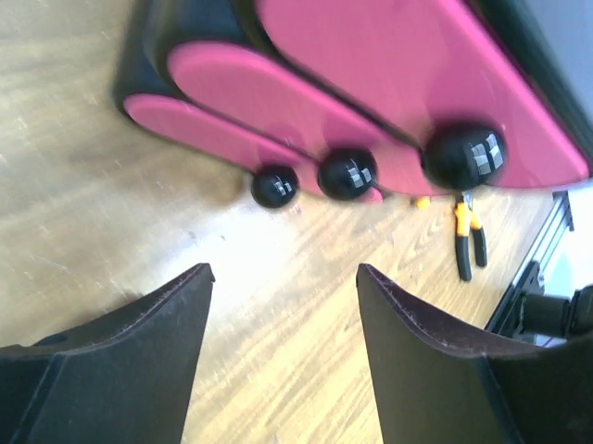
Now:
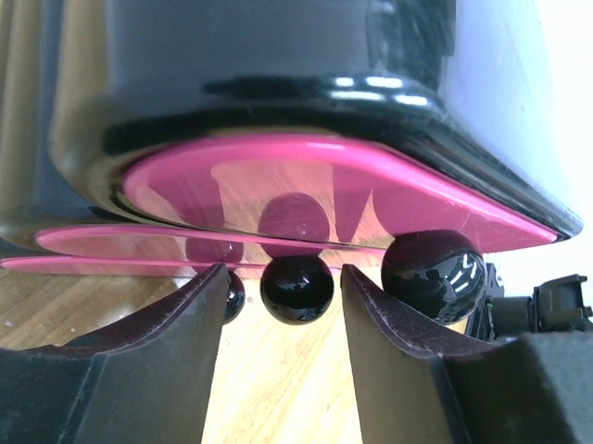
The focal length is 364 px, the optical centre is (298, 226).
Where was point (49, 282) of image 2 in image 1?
[149, 142]
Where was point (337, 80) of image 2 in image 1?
out of view
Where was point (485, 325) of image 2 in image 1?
[514, 316]
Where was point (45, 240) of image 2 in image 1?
[178, 66]
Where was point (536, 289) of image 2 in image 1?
[577, 292]
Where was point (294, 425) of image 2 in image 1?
[313, 330]
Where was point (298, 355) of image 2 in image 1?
[330, 273]
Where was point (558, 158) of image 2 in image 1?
out of view
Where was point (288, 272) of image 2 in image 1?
[342, 156]
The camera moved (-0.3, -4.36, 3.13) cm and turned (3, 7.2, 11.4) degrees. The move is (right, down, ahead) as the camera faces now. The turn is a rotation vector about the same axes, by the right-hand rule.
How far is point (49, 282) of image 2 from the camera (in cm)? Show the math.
In image 1: (149, 142)
Lens distortion: small
Without the rotation = (149, 142) rotated by (-3, -7.2, -11.4) degrees = (81, 194)
Shift in y = 194 - 282 = -88 px
Pixels from centre = 194 - 226 = -32 px
Depth = (focal length * move down - pixels from centre * move ahead) / shift = (364 * (-4.36) - (-32) * 3.13) / (-88) = (-1587.04 - (-100.16)) / (-88) = -1486.88 / (-88) = 16.9 cm
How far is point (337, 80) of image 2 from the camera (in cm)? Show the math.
In image 1: out of view, so can't triangulate
Depth by eye ≈ 4.3 cm
